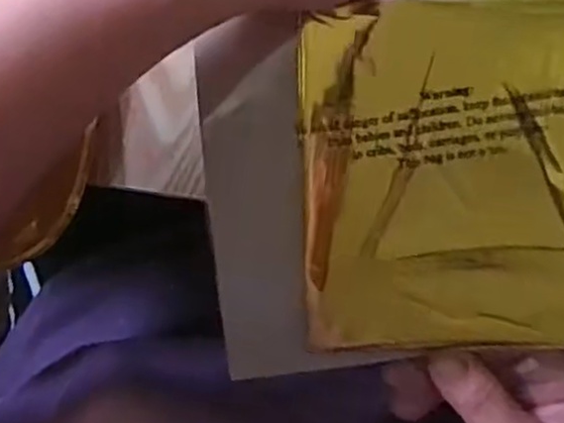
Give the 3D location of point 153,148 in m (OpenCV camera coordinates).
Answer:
(-0.057, -0.028, 0.329)

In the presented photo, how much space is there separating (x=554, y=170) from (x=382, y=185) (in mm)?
66

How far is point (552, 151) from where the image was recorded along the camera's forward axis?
0.298 m

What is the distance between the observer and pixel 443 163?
0.295 m

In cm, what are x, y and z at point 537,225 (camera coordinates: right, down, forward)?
(9.8, 0.5, 30.4)

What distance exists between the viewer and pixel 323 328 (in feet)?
1.021

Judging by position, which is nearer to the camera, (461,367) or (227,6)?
(227,6)

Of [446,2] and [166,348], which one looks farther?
[166,348]

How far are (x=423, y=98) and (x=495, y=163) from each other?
38mm

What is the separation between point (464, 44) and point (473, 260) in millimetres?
84

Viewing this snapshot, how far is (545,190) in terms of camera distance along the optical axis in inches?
11.85

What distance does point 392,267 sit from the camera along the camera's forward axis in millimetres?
306

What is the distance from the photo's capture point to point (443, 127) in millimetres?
292

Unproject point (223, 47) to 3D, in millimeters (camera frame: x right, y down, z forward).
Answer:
(-24, -65, 297)

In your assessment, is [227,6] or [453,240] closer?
[227,6]

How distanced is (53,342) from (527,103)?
0.292m

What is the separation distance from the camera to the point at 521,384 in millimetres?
338

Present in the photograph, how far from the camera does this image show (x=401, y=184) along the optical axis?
11.66 inches

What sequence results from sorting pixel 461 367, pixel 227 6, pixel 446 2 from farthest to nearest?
pixel 461 367, pixel 446 2, pixel 227 6

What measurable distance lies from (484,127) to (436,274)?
61 millimetres

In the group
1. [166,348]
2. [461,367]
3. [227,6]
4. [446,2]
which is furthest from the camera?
[166,348]

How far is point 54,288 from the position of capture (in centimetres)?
47.9

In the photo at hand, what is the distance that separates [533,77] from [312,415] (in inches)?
7.13
